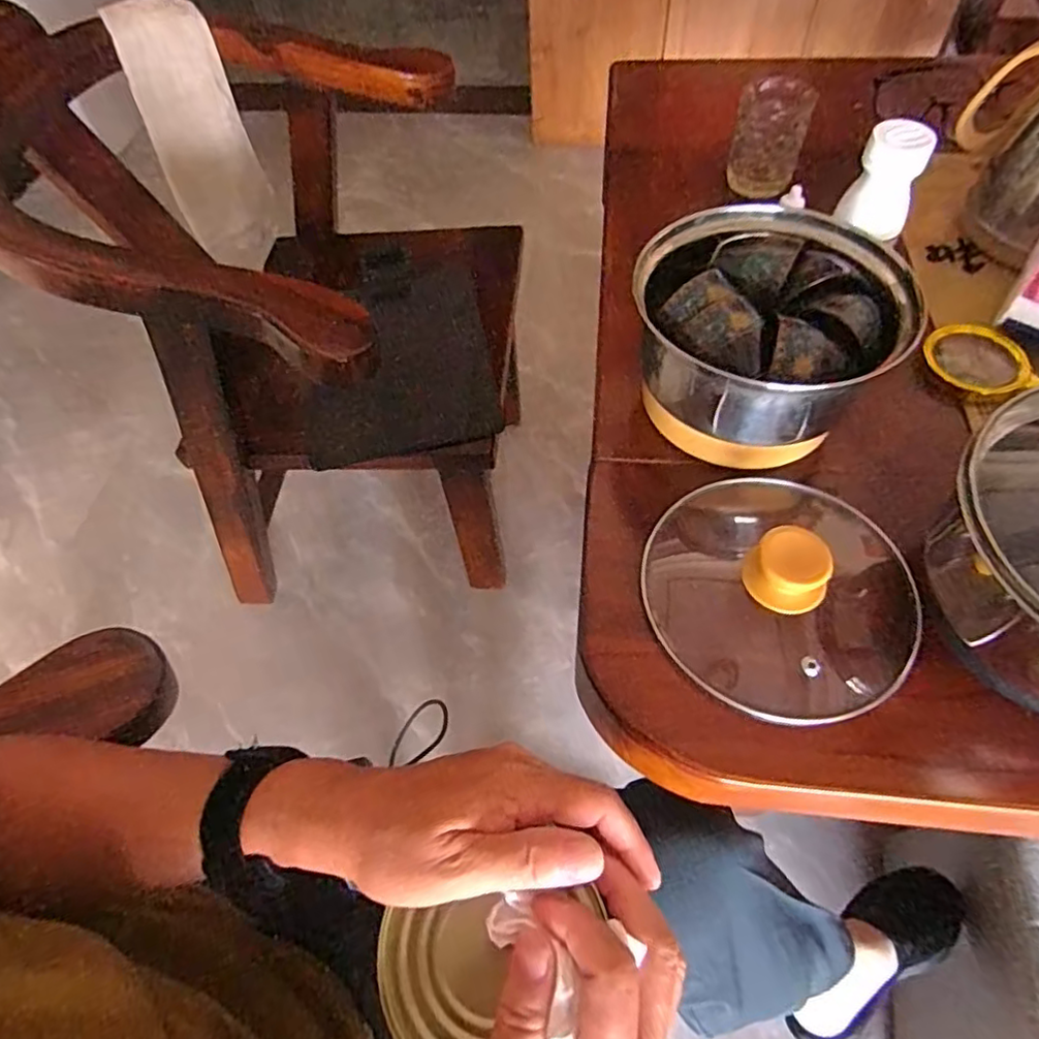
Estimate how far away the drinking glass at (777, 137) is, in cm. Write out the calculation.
Edges: (785, 74), (748, 199)
Actual size ≈ 11.7 cm
Size in the image = √((785 − 748)² + (199 − 74)²) = 130 px
Focal length ≈ 640 px
Depth = focal length × actual size ÷ size in the image = 640 × 11.7 ÷ 130 = 57.6 cm
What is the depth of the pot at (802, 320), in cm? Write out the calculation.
Edges: (641, 332), (925, 332)
Actual size ≈ 18.3 cm
Size in the image = 925 − 641 = 284 px
Depth = focal length × actual size ÷ size in the image = 640 × 18.3 ÷ 284 = 41.2 cm
